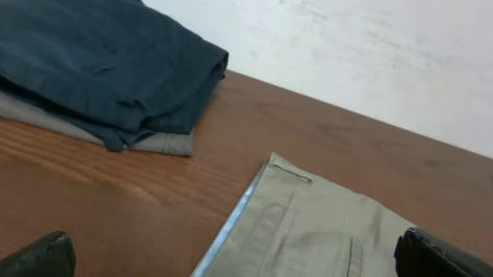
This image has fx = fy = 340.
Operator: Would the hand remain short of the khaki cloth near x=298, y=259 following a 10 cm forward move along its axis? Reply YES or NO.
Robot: YES
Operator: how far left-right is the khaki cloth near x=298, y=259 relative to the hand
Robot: right: 2.2 in
